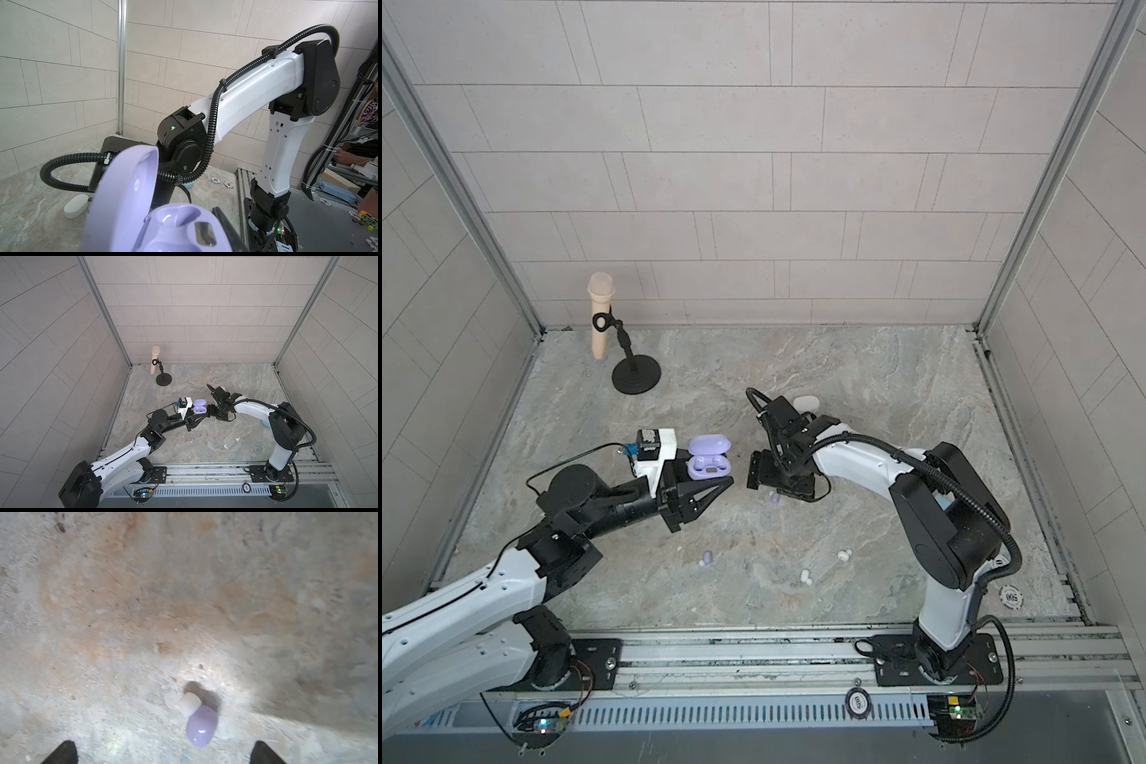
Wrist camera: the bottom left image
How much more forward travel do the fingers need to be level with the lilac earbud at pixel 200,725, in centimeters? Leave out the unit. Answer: 2.4
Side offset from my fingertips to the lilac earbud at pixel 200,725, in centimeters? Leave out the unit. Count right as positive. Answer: 2.5
